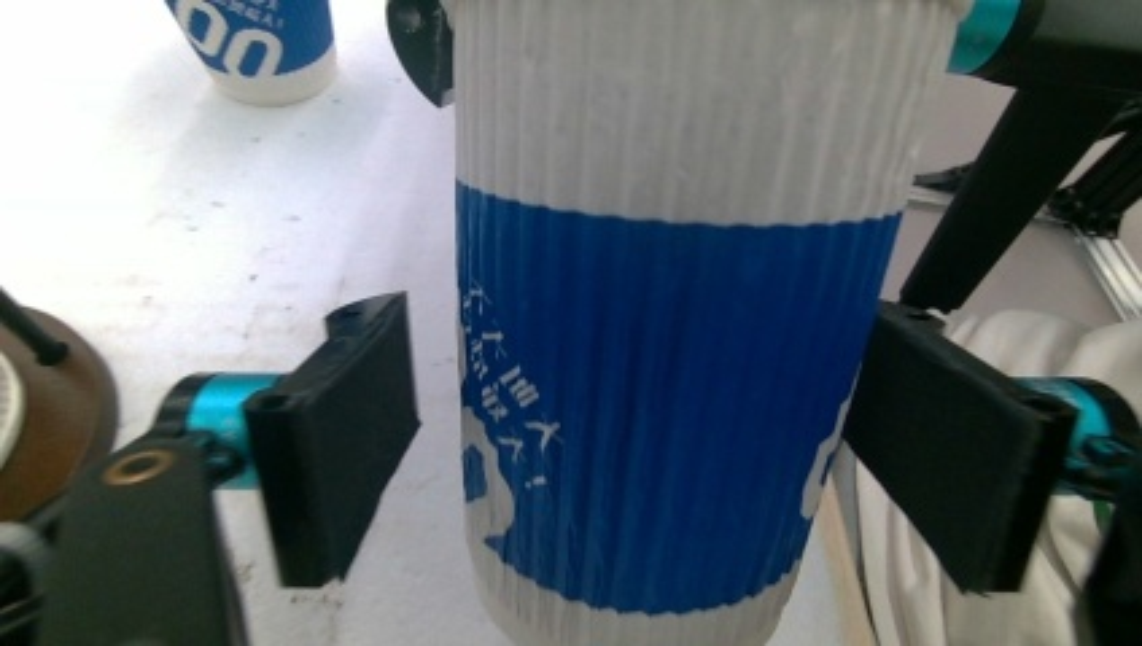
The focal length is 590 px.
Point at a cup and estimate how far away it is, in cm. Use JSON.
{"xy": [688, 130], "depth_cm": 5.4}
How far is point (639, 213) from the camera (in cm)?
5.7
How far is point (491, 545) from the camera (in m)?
0.080
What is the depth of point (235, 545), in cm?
16.4
